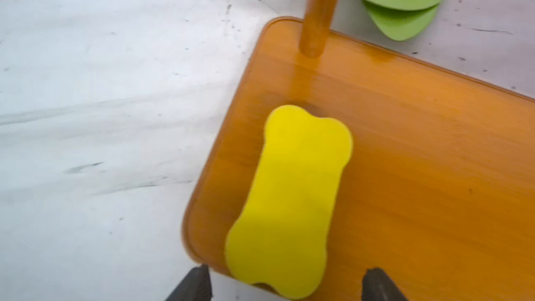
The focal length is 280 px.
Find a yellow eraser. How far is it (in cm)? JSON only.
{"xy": [276, 240], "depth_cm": 10.8}
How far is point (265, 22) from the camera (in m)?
0.18
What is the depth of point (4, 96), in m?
0.15
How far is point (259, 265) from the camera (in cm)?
10.5
